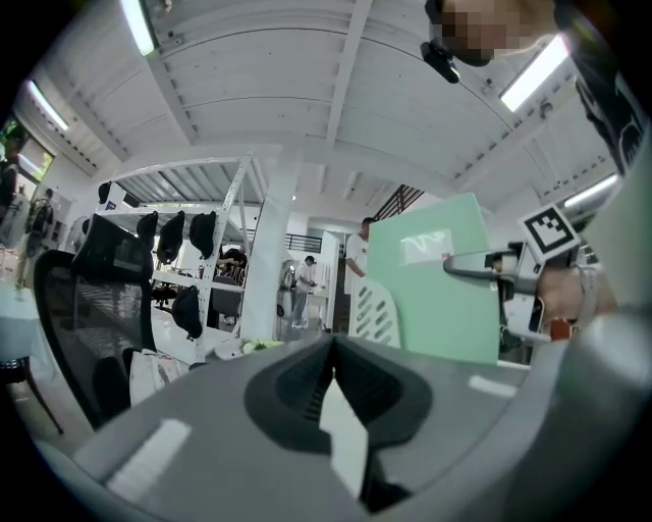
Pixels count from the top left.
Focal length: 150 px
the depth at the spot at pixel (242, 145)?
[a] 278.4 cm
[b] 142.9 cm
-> [b]
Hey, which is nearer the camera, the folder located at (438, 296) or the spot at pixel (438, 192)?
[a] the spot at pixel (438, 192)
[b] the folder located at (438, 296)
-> [b]
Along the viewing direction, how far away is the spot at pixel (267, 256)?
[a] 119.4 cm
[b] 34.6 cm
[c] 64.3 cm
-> [a]
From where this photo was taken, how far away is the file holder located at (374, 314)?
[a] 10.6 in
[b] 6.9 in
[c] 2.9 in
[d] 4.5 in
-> [a]
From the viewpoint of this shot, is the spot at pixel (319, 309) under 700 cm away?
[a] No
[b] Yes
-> [b]
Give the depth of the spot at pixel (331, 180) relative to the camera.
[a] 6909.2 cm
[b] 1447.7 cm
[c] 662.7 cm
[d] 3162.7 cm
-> [c]
